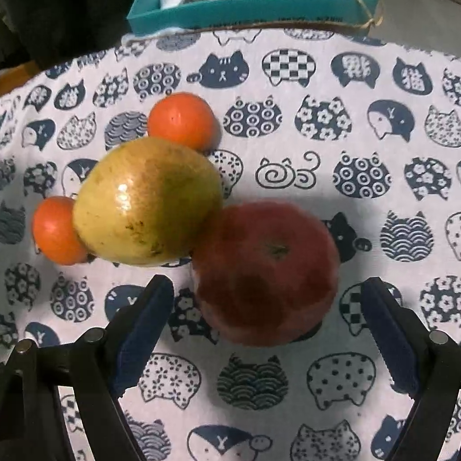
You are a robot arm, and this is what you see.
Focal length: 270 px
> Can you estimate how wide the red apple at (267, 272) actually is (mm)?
About 62 mm across.
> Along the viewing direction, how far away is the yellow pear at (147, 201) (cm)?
Looks like 11 cm.
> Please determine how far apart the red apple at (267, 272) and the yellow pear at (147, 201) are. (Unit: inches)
The distance is about 2 in.
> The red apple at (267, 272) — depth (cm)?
Estimated at 10 cm.
